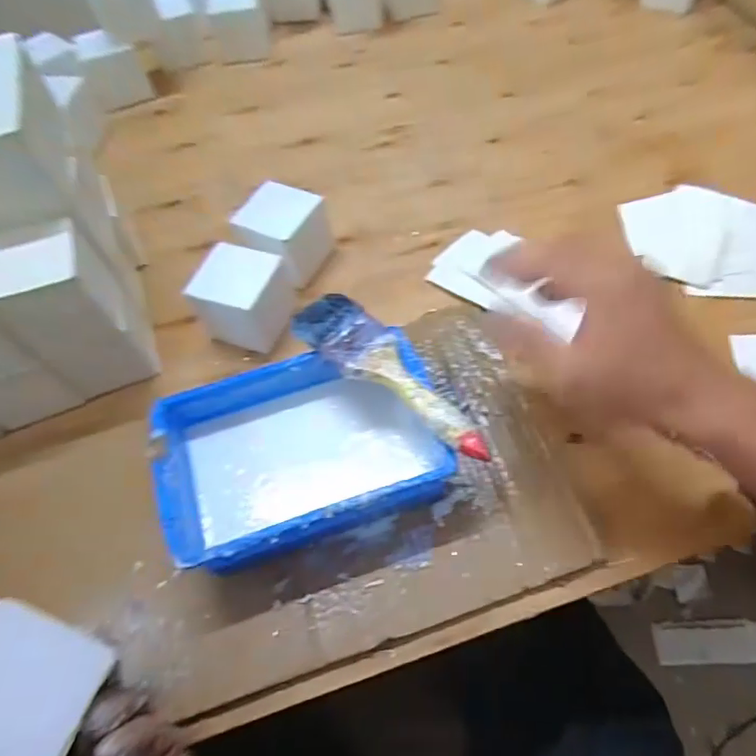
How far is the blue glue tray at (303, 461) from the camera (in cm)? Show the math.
Edge pixels: (165, 543), (455, 453)
Actual span across the view ≈ 23.2 cm
Span in the image = √((455 - 165)² + (543 - 453)²) = 304 px
Focal length ≈ 570 px
Depth = focal length · actual span / span in the image = 570 · 23.2 / 304 = 43.5 cm
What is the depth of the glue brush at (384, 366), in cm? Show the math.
Edge pixels: (298, 311), (491, 455)
Actual span across the view ≈ 17.7 cm
Span in the image = √((491 - 298)² + (455 - 311)²) = 241 px
Depth = focal length · actual span / span in the image = 570 · 17.7 / 241 = 41.9 cm
